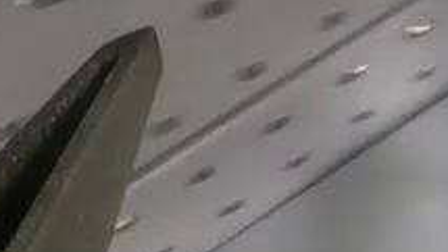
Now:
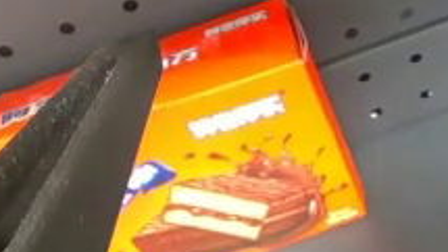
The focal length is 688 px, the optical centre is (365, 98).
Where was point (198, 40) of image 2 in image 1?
out of view
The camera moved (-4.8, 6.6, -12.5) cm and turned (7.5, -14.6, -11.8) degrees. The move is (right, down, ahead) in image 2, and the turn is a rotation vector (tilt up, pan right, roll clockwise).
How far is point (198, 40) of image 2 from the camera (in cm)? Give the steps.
In image 1: out of view, so can't triangulate
Estimated depth: about 25.1 cm
